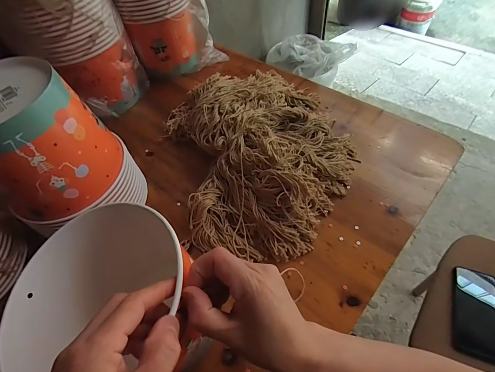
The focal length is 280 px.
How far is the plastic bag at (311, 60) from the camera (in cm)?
118.7
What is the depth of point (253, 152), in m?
0.422
